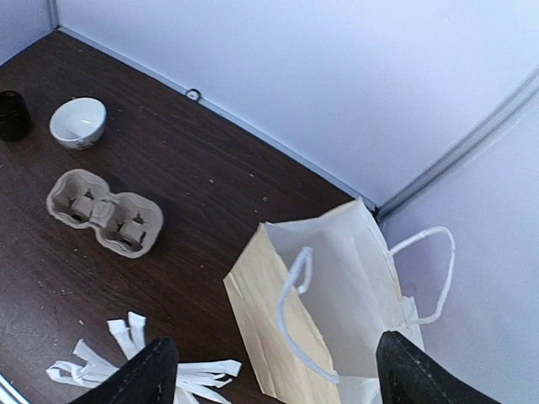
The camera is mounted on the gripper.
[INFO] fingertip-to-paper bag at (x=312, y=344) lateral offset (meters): 0.03 to the right
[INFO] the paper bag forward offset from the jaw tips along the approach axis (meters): 0.09
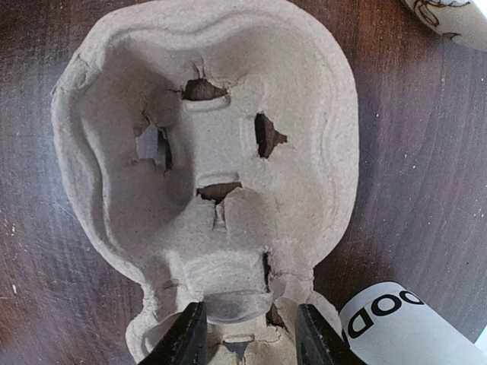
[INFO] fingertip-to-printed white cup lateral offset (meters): 0.08 to the right
